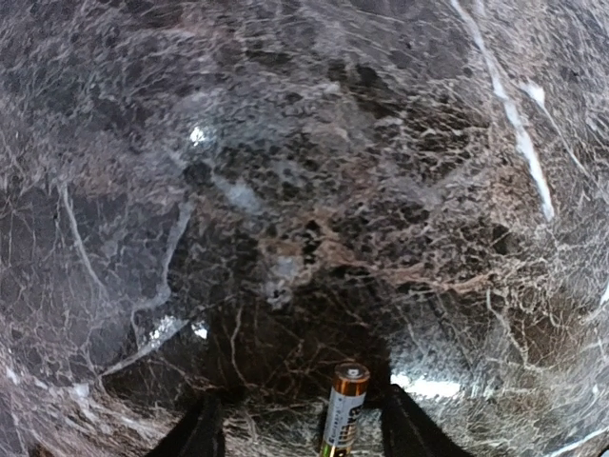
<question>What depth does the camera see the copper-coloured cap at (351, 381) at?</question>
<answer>approx. 8.4 centimetres</answer>
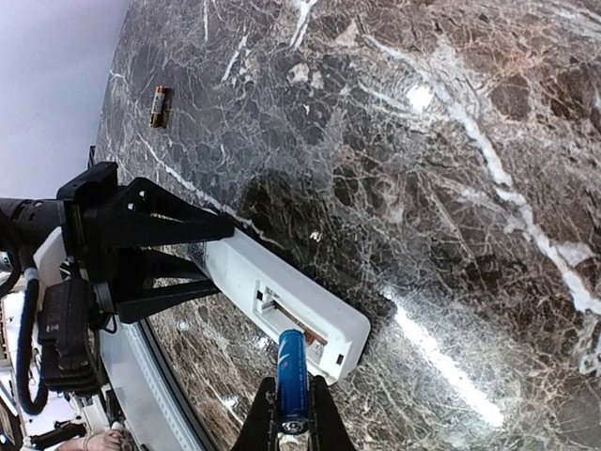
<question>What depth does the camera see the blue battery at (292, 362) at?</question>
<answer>approx. 10.1 centimetres</answer>
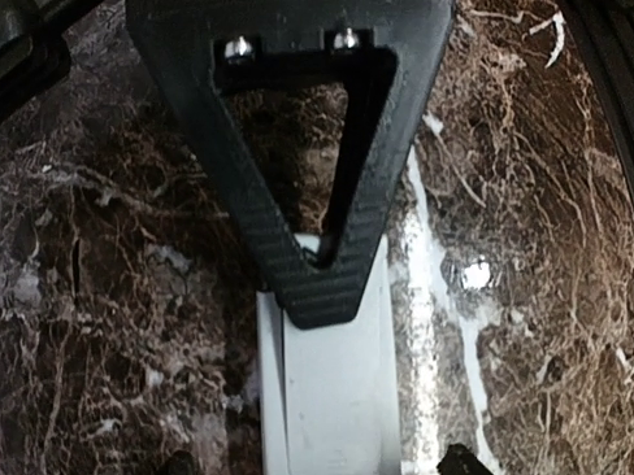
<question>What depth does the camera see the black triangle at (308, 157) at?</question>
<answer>approx. 15.2 centimetres</answer>
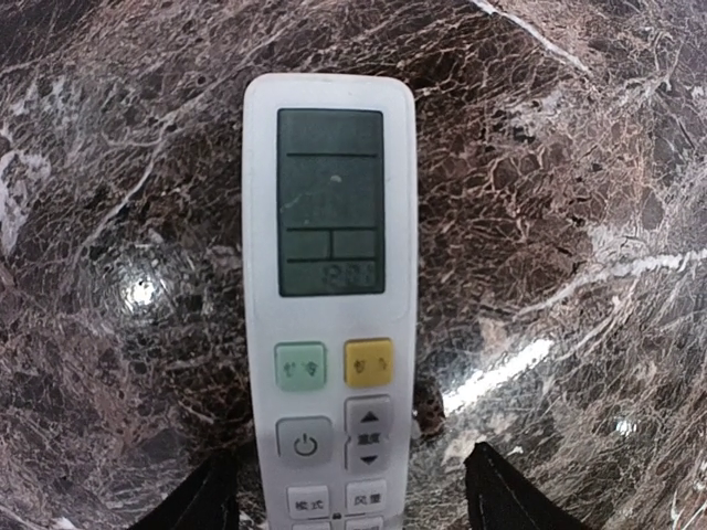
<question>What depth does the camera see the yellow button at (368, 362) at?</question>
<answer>approx. 7.7 centimetres</answer>
